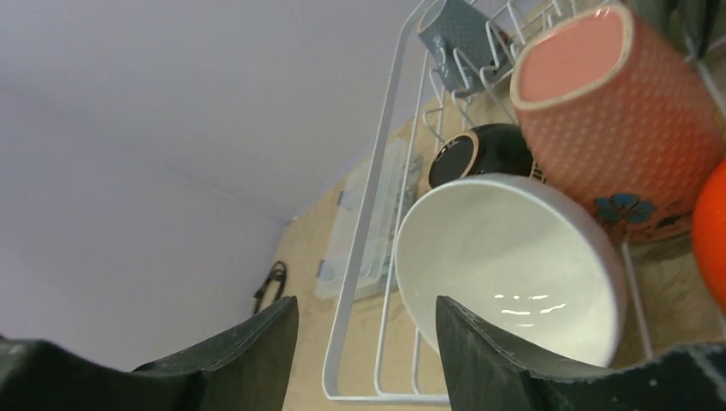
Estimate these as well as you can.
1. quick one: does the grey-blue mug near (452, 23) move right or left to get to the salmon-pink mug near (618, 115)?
right
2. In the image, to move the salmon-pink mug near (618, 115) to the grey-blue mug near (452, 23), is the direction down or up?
up
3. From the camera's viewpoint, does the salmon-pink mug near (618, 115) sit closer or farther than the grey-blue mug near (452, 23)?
closer
